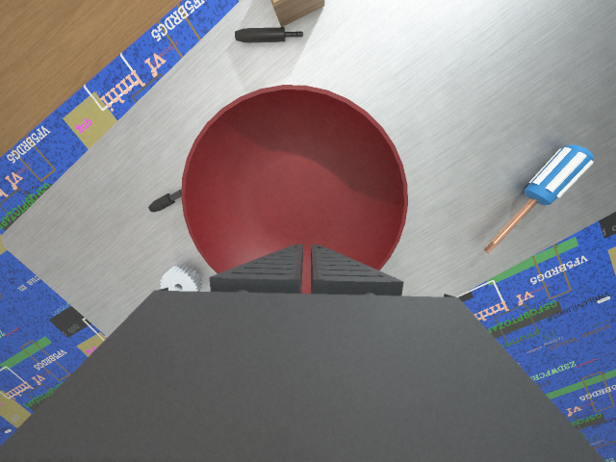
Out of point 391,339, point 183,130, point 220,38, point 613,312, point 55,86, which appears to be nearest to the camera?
point 391,339

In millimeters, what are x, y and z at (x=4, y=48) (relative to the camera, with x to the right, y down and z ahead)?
(-963, -578, 916)

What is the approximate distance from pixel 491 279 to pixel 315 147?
8.70 inches

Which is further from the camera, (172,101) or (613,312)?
(613,312)

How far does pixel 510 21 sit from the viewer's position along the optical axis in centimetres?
21.8

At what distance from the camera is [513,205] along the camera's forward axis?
26.5 centimetres

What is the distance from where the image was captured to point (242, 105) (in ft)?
0.693

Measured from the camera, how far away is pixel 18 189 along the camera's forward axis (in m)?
0.279

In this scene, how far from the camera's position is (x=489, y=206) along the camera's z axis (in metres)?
0.267

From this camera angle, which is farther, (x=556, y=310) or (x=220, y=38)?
(x=556, y=310)

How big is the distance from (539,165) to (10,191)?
0.493 meters

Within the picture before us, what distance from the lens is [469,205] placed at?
0.267 metres

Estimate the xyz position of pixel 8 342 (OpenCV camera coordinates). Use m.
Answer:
(-0.359, 0.133, 0.346)

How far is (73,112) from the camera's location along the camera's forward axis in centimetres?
25.3

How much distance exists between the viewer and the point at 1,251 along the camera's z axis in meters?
0.304

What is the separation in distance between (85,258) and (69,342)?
0.398 feet

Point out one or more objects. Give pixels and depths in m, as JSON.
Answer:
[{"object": "screwdriver", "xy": [550, 184], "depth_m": 0.236}, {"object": "gear", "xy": [181, 279], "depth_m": 0.290}, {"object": "plug", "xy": [265, 35], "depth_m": 0.219}, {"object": "bowl", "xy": [294, 180], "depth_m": 0.261}]

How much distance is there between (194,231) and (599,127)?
0.349 meters
